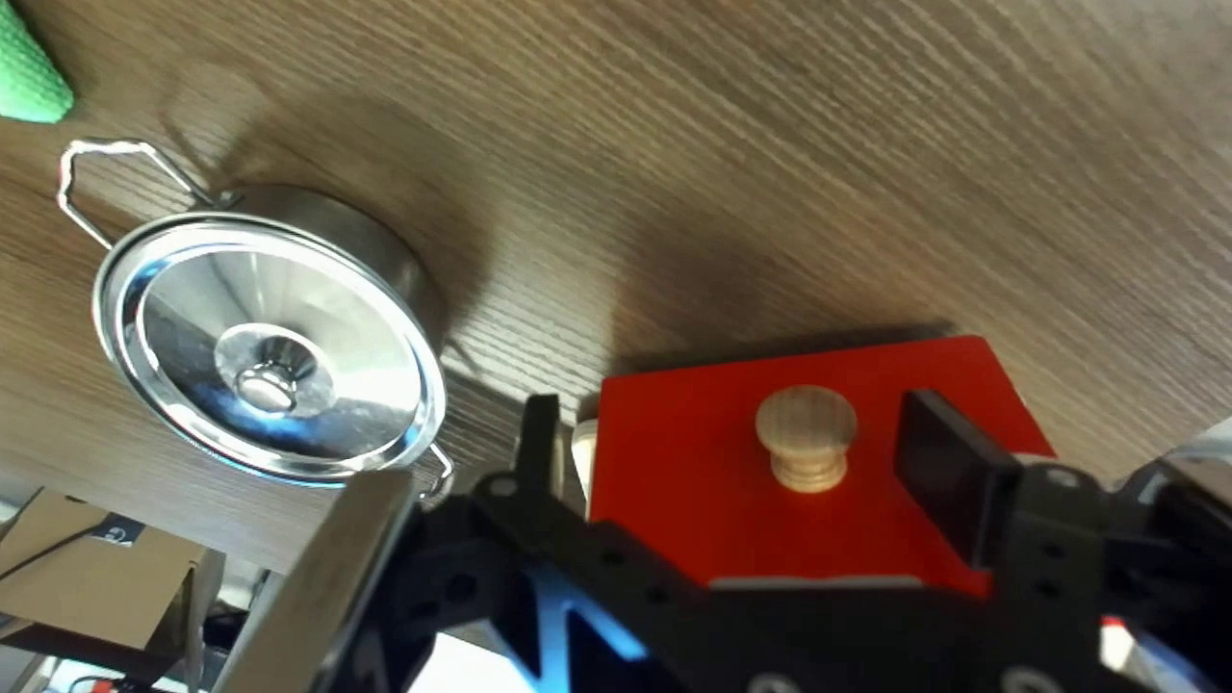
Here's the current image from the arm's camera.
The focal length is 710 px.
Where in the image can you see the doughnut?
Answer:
no doughnut in this image
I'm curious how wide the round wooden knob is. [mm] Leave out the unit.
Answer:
22
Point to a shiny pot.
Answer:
(261, 365)
